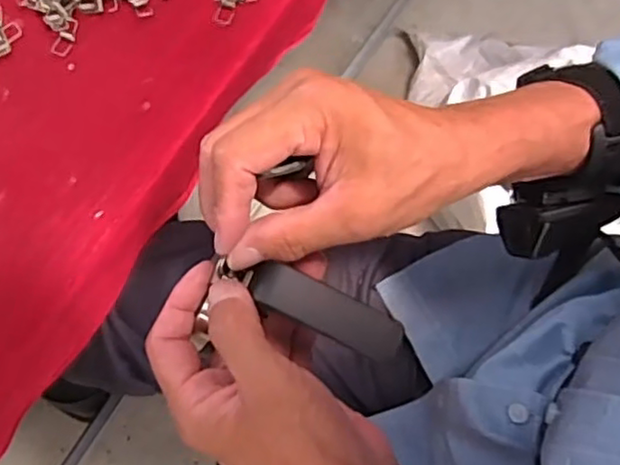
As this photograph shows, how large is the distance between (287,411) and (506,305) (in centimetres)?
27.1

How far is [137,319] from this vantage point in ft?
1.517

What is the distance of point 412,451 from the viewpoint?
462 mm

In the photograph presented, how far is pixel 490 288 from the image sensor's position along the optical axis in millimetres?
491

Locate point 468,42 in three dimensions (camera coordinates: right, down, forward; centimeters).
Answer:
(27.1, -33.6, 120.3)

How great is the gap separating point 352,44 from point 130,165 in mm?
921

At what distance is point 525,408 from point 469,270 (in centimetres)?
12.4

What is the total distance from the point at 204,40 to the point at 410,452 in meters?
0.311

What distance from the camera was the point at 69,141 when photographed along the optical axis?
1.215ft

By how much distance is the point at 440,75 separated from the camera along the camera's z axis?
1.180m

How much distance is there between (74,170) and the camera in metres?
0.365

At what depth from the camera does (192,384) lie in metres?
0.300

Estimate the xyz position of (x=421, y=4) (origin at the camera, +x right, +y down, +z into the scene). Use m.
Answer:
(0.196, -0.422, 1.241)

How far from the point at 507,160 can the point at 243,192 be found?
125 mm

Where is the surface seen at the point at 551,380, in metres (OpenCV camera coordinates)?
(0.138, 0.087, 0.403)

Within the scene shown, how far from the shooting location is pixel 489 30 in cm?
128.2

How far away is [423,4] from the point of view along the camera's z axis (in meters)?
1.244
